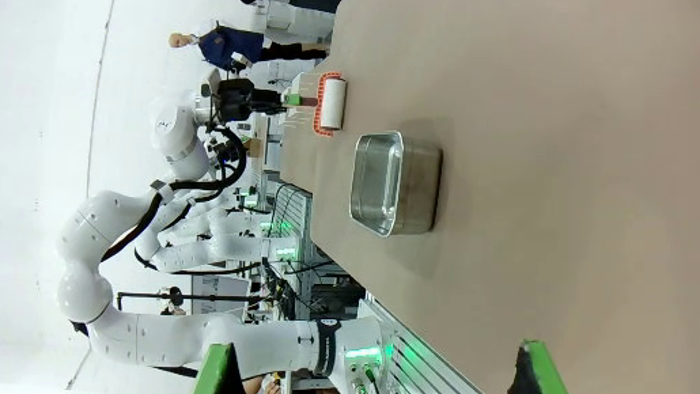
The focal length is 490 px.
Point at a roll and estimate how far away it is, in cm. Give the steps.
Position in the image: (336, 86)
Endpoints: (330, 128), (336, 77)
Apparent span = √((336 − 330)² + (128 − 77)²) = 51 px
Real span ≈ 10.9 cm
Distance = focal length × real span ÷ apparent span = 490 × 10.9 ÷ 51 = 104.7 cm
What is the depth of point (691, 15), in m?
0.258
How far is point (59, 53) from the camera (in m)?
3.312
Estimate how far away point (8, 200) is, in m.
3.390
